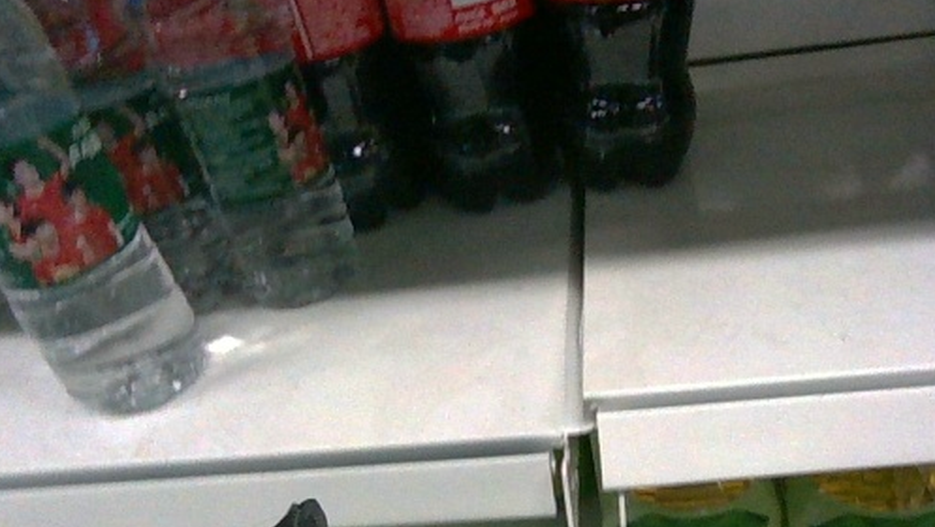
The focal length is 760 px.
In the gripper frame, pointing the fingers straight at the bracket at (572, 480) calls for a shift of 0.7 centimeters left and 13.4 centimeters down.
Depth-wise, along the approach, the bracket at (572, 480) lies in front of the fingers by 16.6 centimeters.
